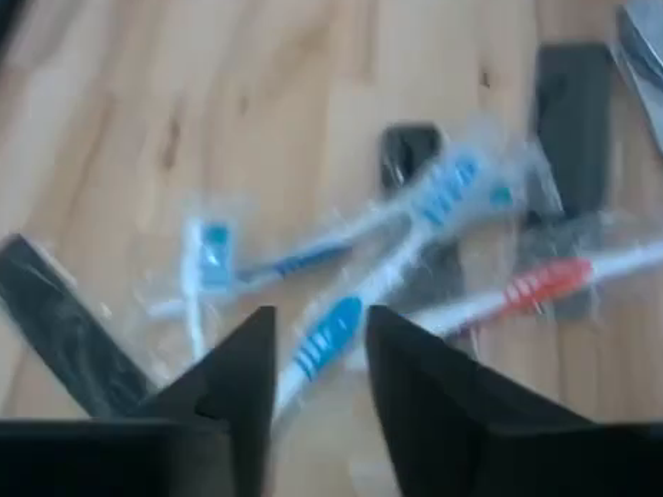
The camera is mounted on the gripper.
**Along the approach axis only, how far from the fingertips to the red-and-white toothbrush at pixel (541, 282)?
A: 0.061 meters
B: 0.135 meters
C: 0.013 meters
D: 0.028 meters**
A: 0.061 meters

**Distance of the blue-and-white wrapped toothbrush at pixel (330, 330) from the gripper fingertips?
A: 0.034 meters
B: 0.017 meters
C: 0.067 meters**
C: 0.067 meters

**Sideways, where's the red-and-white toothbrush at pixel (541, 282) compared to the fingertips?
A: right 0.085 meters
B: left 0.085 meters**
A: right 0.085 meters

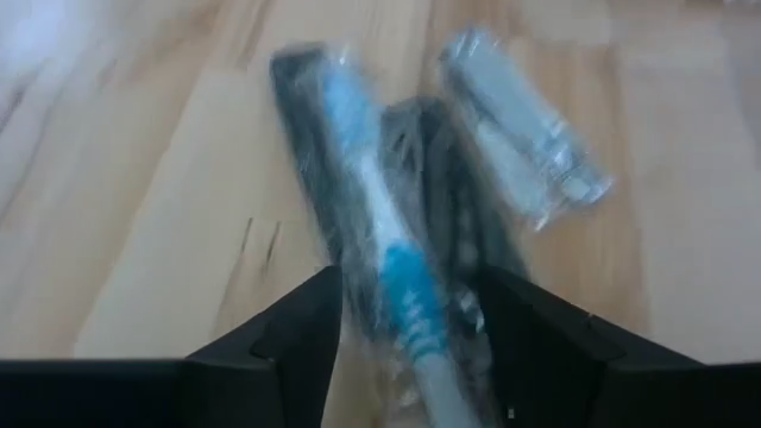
**Along the approach axis only, how far from the fingertips to the dark grey stick at pixel (446, 178)?
A: 0.014 meters
B: 0.026 meters**
B: 0.026 meters

**Sideways, where's the dark grey stick at pixel (446, 178) compared to the fingertips?**
right 0.011 meters

